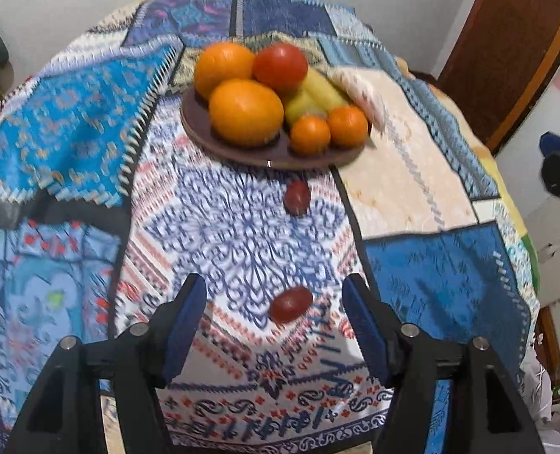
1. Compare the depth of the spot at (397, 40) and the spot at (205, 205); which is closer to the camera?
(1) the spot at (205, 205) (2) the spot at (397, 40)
(1)
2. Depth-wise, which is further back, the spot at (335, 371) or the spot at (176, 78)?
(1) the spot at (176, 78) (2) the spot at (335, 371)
(1)
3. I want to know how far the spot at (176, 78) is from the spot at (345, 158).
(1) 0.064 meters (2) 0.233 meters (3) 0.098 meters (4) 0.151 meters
(2)
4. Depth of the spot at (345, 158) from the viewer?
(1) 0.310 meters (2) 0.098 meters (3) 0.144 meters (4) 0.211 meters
(4)
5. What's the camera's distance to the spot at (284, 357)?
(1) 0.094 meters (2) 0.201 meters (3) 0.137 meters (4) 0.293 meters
(3)
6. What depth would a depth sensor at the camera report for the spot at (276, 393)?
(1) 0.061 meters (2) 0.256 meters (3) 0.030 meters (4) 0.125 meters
(4)
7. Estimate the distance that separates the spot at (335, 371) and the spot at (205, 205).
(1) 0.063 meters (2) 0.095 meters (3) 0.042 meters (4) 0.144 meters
(4)
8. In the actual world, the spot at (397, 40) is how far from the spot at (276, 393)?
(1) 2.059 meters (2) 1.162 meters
(1)
